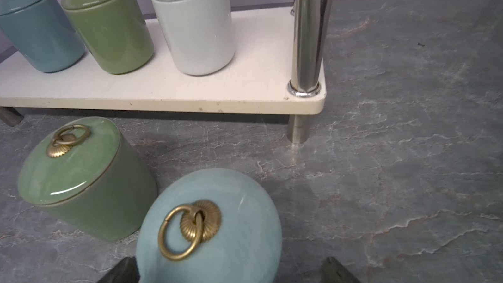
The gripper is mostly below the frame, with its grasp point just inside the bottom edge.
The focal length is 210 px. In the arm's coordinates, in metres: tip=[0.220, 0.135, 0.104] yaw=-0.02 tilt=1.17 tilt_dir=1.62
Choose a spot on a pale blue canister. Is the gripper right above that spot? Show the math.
Pale blue canister: at (206, 248)
Going straight down, the gripper lands at: (227, 271)
Error right in the image: about -0.010 m
Error up in the image: about 0.009 m
Image right, in the arm's axes = (cos(yaw), sin(yaw)) = (cos(-0.02), sin(-0.02)) = (1.000, -0.020)
Image up, in the arm's axes = (-sin(yaw), cos(yaw)) = (0.020, 1.000)
Move = error right * image right + error up * image up = -0.010 * (1.000, -0.020) + 0.009 * (0.020, 1.000) = (-0.010, 0.009) m
New position = tip + move = (0.220, 0.135) + (-0.010, 0.009) = (0.210, 0.144) m
Distance to move = sqrt((-0.010)^2 + 0.009^2) = 0.013 m
Lined up (within 0.02 m)? 0.013 < 0.02, so yes
